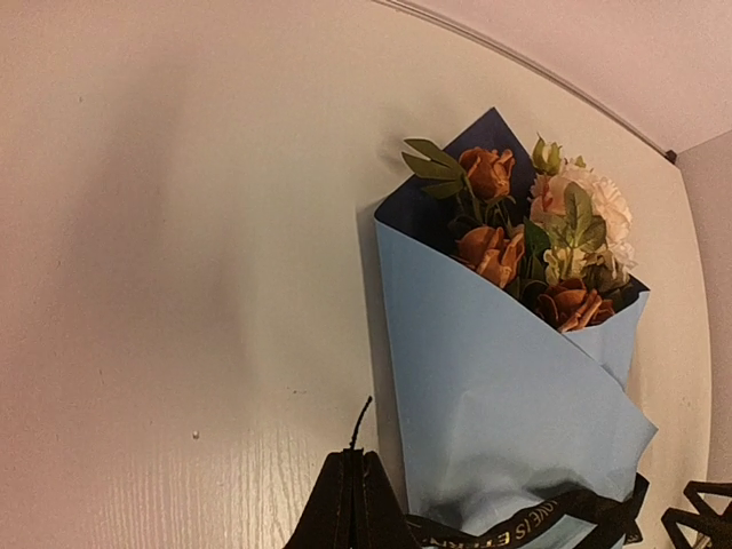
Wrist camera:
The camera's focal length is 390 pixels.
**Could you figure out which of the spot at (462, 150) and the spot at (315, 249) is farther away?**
The spot at (462, 150).

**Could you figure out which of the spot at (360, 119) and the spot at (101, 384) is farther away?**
The spot at (360, 119).

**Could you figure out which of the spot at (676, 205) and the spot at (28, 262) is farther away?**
The spot at (676, 205).

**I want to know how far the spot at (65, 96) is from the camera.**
7.5 in.

